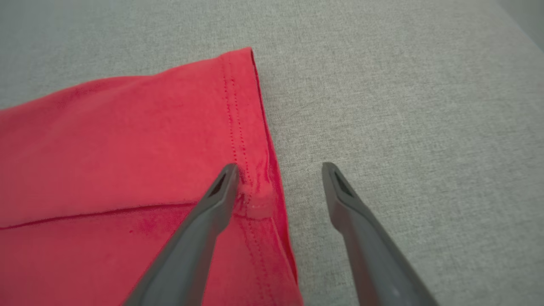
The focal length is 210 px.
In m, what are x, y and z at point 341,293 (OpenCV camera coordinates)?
(0.034, 0.068, 0.100)

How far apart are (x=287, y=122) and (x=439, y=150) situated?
0.307 feet

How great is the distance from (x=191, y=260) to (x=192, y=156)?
0.203 feet

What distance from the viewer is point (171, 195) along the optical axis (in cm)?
10.6

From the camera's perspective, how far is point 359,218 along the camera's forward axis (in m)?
0.074

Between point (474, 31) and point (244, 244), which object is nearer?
point (244, 244)

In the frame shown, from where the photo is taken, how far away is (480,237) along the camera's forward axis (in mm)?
107

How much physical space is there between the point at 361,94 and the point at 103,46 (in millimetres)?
209

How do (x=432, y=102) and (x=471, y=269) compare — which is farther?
(x=432, y=102)

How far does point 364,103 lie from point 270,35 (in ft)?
0.299

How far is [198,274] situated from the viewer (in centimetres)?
6.3

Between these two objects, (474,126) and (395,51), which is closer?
(474,126)

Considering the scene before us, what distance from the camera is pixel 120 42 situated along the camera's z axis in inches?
6.67

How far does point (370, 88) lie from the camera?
14.2cm

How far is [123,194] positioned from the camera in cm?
10.7

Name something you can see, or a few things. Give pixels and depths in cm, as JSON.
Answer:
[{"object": "red cloth", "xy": [127, 149], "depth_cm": 11.5}]

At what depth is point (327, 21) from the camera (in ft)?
0.561

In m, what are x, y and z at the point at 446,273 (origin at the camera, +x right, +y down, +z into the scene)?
(0.088, 0.061, 0.102)
